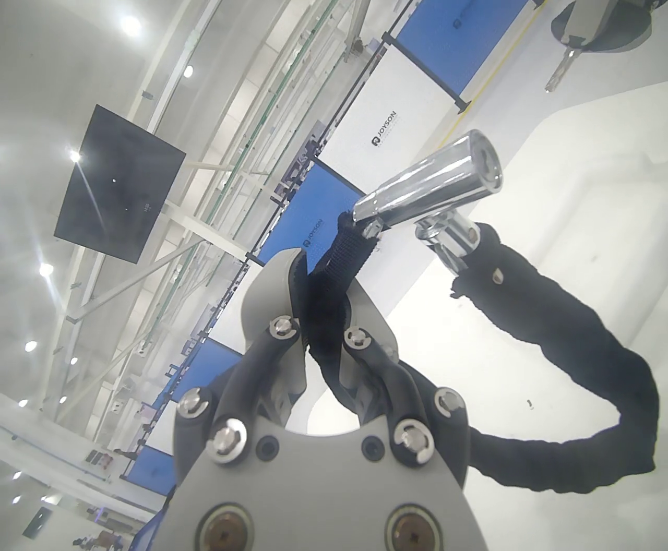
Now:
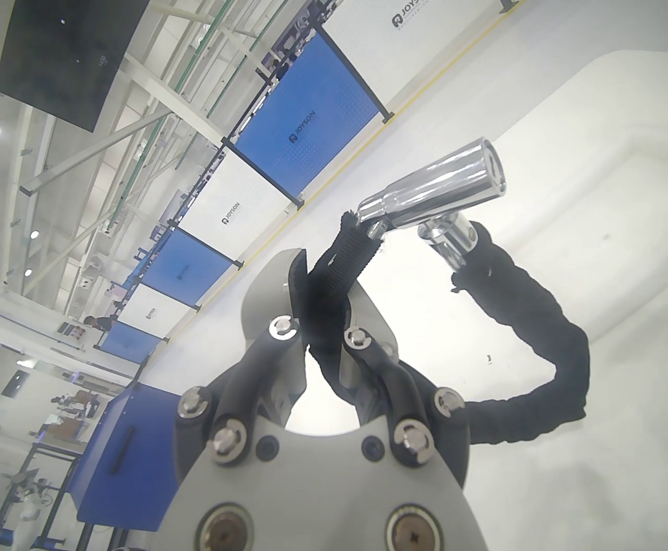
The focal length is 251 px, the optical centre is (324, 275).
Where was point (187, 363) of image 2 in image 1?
hidden
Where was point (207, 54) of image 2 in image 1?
[231, 192]
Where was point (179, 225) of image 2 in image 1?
[209, 336]
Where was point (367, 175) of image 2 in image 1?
[377, 261]
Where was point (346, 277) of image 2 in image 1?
moved
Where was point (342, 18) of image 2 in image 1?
[332, 148]
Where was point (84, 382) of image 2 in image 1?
[108, 520]
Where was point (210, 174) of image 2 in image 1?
[236, 286]
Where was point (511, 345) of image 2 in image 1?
[547, 379]
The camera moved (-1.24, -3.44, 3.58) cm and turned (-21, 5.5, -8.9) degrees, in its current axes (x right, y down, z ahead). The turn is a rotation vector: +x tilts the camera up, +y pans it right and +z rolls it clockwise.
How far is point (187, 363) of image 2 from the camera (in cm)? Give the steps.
In image 1: hidden, so can't triangulate
Estimated depth ~ 348.7 cm
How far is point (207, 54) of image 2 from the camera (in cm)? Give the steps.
In image 1: (231, 192)
Lens distortion: too large to triangulate
Estimated depth ~ 353.8 cm
